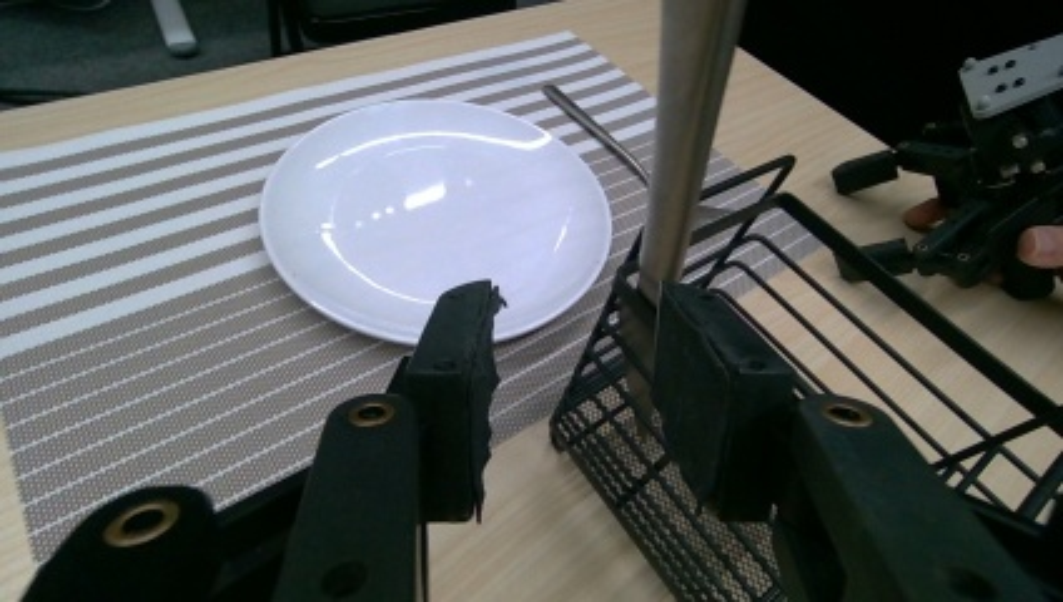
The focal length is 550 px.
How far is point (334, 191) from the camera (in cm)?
32.9
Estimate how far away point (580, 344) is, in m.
0.294
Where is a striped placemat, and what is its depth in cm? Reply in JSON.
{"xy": [179, 372], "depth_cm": 25.2}
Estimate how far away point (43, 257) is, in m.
0.279
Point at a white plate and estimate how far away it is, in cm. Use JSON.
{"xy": [429, 196], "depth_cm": 33.9}
